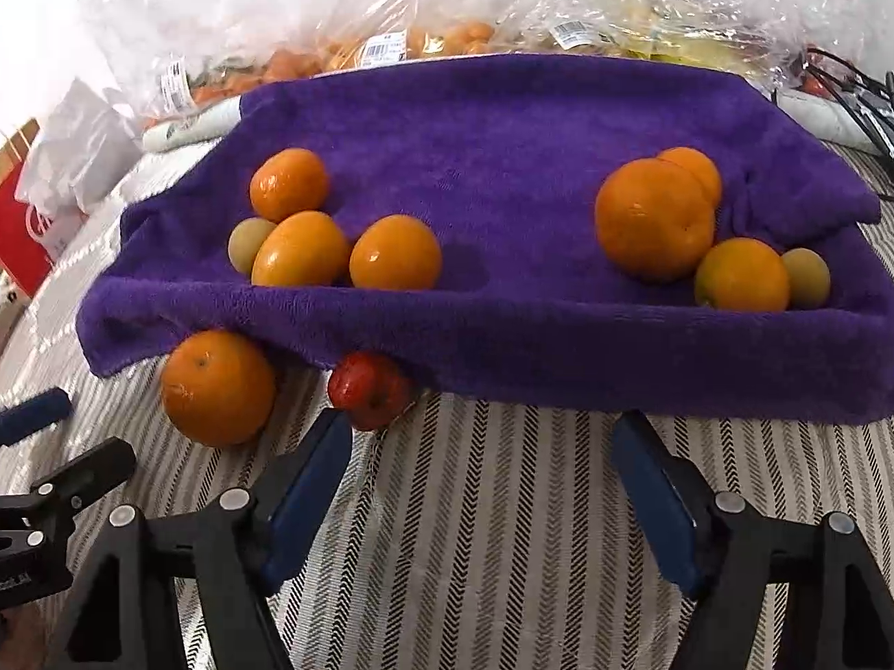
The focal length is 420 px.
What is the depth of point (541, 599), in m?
0.09
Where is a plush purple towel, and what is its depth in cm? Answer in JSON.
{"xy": [500, 149], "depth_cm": 21.8}
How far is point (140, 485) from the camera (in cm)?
11.7
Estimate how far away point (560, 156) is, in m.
0.21
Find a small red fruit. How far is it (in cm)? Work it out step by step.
Pixel: (366, 385)
Edge pixels: (342, 360), (396, 418)
Span in pixels = √((396 - 342)² + (418 - 360)²) = 79 px
Real span ≈ 2.4 cm
Distance = focal length · real span / span in pixels = 420 · 2.4 / 79 = 12.8 cm
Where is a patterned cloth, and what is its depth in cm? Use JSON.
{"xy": [481, 580], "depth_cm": 9.6}
